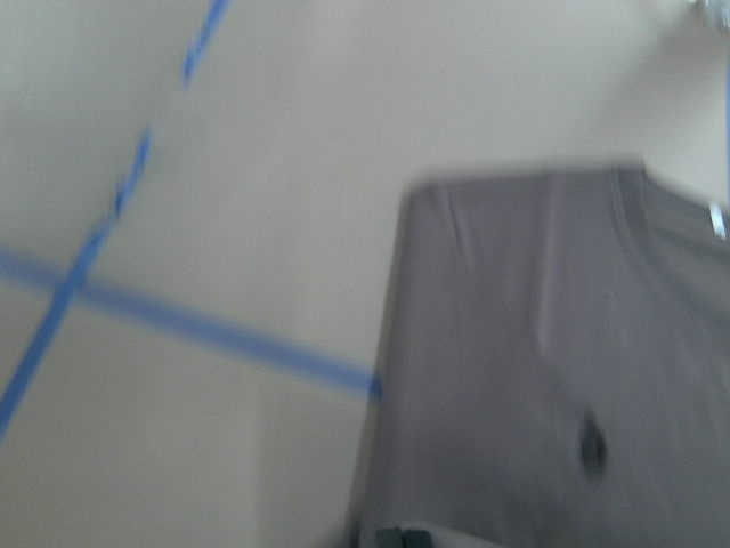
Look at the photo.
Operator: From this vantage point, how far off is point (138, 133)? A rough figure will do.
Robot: Roughly 0.33 m
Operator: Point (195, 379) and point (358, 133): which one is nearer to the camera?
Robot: Point (195, 379)
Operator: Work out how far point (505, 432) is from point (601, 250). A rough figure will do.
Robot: Roughly 0.14 m
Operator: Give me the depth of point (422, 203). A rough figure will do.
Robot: Roughly 0.34 m
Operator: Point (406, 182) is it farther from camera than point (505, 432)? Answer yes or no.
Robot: Yes
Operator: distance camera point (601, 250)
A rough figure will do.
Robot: Roughly 0.35 m
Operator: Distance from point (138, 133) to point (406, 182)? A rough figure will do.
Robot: Roughly 0.17 m
